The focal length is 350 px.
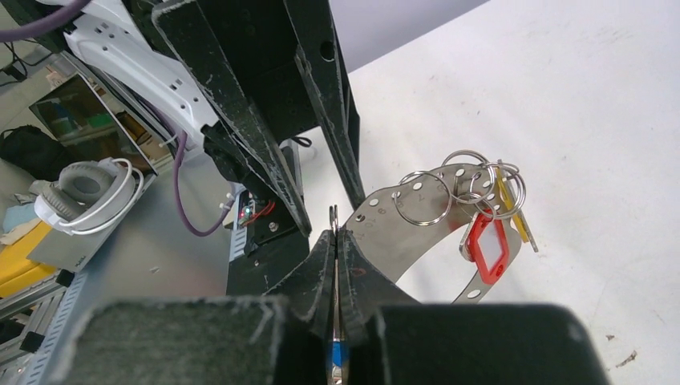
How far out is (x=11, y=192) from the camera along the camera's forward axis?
7.404ft

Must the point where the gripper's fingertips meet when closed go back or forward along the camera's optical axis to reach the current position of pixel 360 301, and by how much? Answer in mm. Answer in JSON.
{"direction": "back", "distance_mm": 75}

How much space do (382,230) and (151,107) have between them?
74.6 centimetres

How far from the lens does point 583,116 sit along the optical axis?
39.2cm

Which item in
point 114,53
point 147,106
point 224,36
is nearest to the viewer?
point 224,36

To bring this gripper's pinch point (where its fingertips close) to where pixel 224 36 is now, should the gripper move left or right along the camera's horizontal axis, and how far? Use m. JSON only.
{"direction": "left", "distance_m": 0.055}

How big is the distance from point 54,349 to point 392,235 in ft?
2.160

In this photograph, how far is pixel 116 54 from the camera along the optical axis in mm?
408

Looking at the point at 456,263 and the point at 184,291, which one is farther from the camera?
the point at 184,291

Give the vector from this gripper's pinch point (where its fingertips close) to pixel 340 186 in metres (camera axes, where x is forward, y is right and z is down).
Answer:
(0.346, 0.001, -0.031)

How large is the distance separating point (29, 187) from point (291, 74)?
3.096 metres

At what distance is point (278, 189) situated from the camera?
175 mm

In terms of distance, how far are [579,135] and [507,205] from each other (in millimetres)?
310

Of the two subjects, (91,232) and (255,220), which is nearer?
(255,220)

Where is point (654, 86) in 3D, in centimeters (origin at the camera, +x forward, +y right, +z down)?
(37.7, 34.5, -12.0)

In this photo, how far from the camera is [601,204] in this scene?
12.58 inches

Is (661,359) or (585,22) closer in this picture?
(661,359)

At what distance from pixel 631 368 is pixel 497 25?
0.547m

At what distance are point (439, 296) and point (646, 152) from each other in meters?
0.245

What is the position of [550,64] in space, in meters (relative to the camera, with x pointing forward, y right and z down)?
(0.471, 0.288, -0.179)

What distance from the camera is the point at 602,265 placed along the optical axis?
0.942 feet

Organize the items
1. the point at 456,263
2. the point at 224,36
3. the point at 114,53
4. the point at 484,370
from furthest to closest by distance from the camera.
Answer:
the point at 114,53
the point at 456,263
the point at 224,36
the point at 484,370

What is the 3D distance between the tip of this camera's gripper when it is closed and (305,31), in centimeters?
9.5

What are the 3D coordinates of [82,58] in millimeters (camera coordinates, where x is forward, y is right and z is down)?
(420, -317, -168)

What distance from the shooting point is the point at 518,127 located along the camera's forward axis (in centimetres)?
42.4

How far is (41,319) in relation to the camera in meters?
0.615

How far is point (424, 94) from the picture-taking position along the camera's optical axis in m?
0.550
